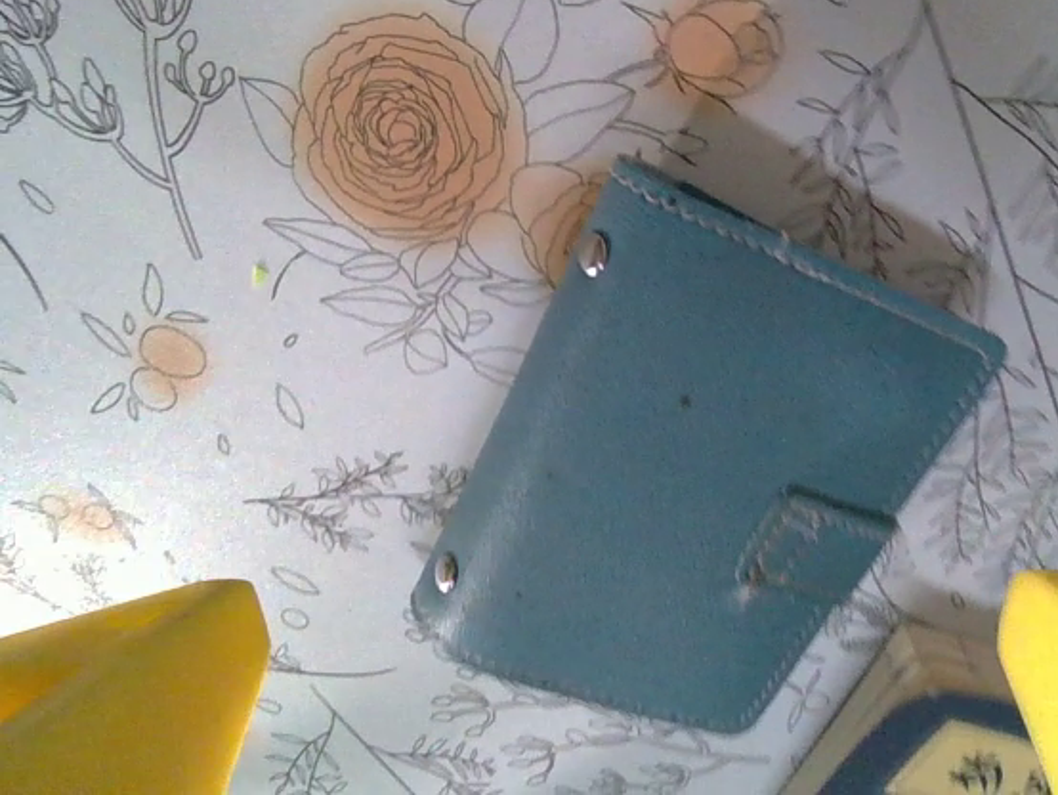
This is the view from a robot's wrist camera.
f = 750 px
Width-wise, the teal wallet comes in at 3.1 inches.
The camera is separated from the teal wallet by 5.5 inches.
